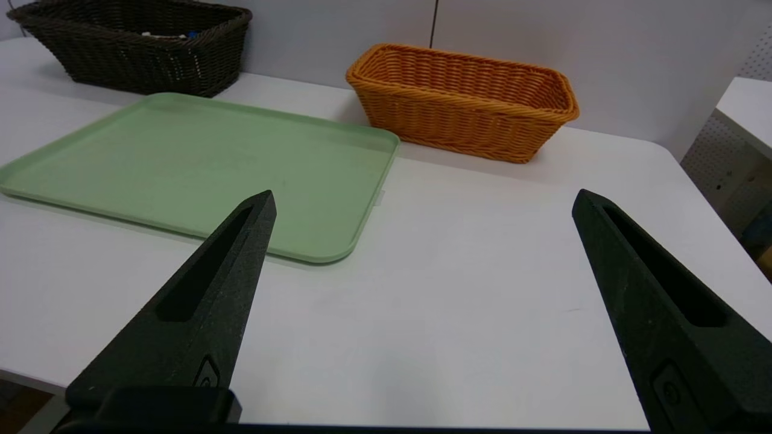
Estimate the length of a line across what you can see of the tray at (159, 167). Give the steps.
Physical span ≈ 37.6 cm
Edges: (59, 138), (373, 201)
Span in the image = √((373 − 59)² + (201 − 138)²) = 320 px
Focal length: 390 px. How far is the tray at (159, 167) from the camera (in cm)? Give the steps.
Depth = focal length × physical span / span in the image = 390 × 37.6 / 320 = 45.8 cm
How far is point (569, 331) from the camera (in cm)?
31.0
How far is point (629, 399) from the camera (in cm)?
26.8
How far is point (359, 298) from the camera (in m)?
0.319
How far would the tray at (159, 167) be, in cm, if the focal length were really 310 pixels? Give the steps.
Depth = focal length × physical span / span in the image = 310 × 37.6 / 320 = 36.4 cm
